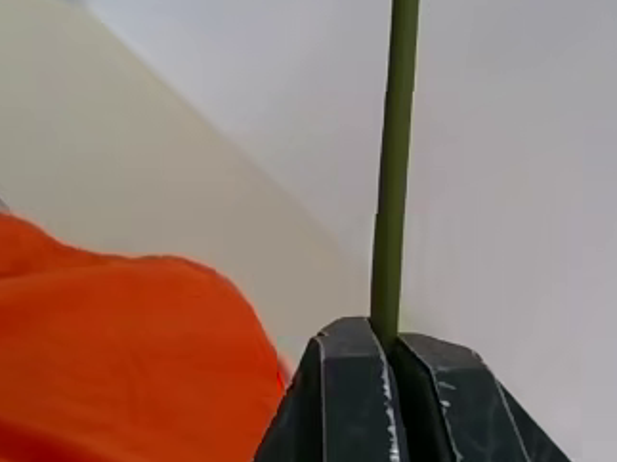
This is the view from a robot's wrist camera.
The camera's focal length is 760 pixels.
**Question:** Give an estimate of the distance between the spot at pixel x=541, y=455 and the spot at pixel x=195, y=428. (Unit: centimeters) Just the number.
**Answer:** 25.0

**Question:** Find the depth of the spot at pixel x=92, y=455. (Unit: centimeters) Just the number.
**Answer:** 24.9

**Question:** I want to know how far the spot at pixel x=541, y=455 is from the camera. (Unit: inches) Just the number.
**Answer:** 2.6

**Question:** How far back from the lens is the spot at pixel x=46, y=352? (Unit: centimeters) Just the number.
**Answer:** 28.7

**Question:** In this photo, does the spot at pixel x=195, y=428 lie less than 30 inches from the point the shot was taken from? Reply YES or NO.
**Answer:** YES

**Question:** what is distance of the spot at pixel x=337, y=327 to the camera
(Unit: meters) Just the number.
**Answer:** 0.089

